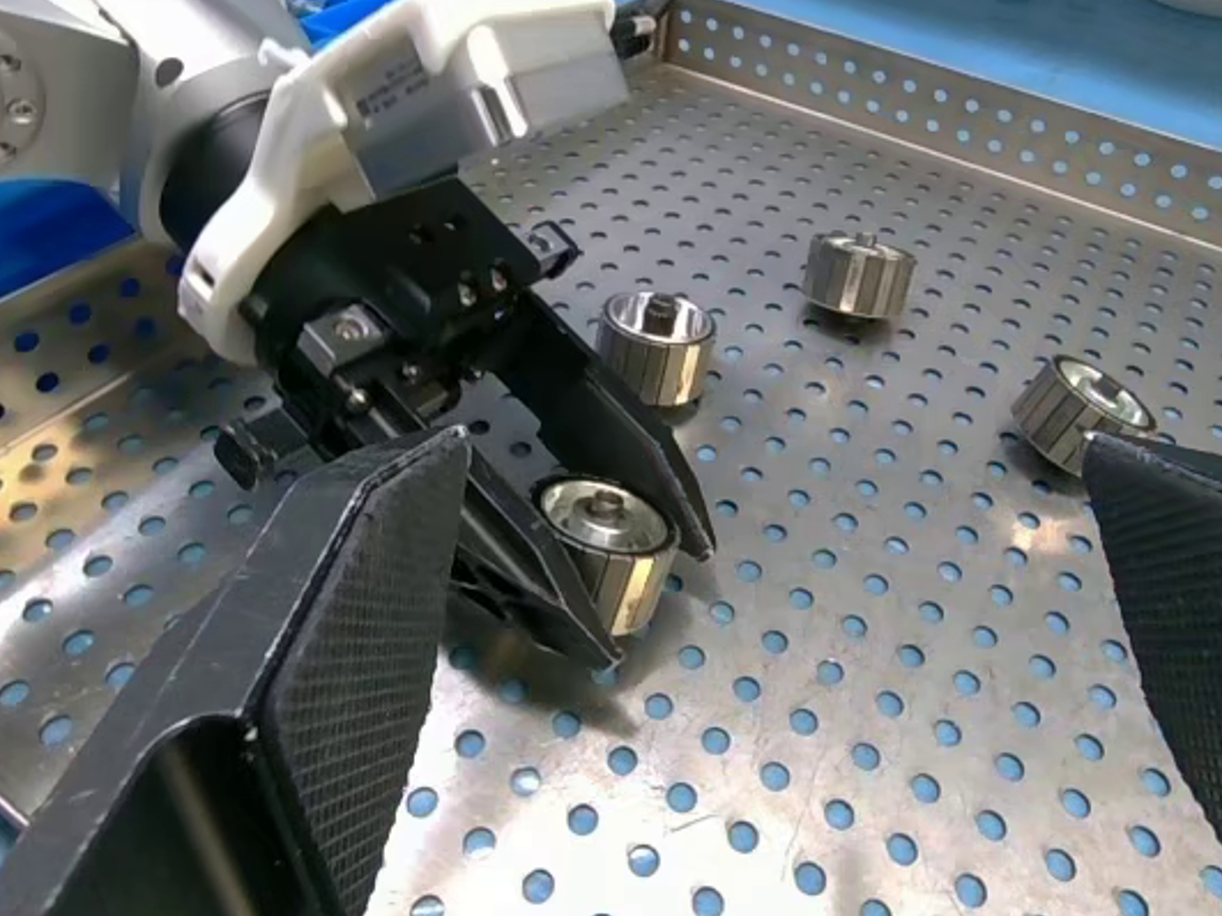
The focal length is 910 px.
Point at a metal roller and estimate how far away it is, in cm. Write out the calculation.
Location: (1075, 399)
Endpoints: (1044, 454), (1117, 380)
Span in pixels = √((1117 - 1044)² + (454 - 380)²) = 104 px
Actual span ≈ 3.1 cm
Distance from the camera = focal length × actual span / span in pixels = 910 × 3.1 / 104 = 27.1 cm
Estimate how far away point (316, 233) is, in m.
0.181
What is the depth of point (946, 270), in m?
0.345
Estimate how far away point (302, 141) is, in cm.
16.1
